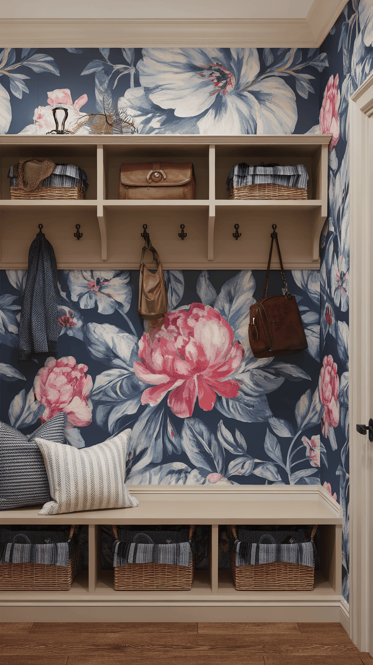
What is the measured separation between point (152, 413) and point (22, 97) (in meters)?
1.74

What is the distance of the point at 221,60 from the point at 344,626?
8.93ft

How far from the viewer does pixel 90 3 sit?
2.23 meters

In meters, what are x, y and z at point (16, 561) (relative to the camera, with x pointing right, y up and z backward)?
(-0.75, -1.01, -2.14)

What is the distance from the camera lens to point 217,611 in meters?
2.13

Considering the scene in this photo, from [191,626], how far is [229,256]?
5.61 ft

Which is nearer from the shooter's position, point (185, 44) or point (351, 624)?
point (351, 624)

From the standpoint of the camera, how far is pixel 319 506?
2330 millimetres

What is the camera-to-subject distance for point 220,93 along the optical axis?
247 cm

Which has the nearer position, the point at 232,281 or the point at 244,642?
the point at 244,642

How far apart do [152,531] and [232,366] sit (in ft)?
2.86

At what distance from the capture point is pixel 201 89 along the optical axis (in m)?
2.47

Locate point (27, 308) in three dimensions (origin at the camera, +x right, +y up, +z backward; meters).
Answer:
(-0.78, 0.12, -2.36)

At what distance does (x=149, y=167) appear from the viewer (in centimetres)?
228

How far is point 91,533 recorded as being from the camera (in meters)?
2.13

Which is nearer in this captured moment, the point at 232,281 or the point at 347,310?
the point at 347,310

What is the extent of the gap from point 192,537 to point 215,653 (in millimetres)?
524

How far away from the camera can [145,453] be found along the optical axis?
2.46 m

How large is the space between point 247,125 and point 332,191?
59cm

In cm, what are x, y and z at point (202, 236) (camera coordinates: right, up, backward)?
(8, 49, -246)

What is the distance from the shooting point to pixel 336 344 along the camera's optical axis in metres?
2.21
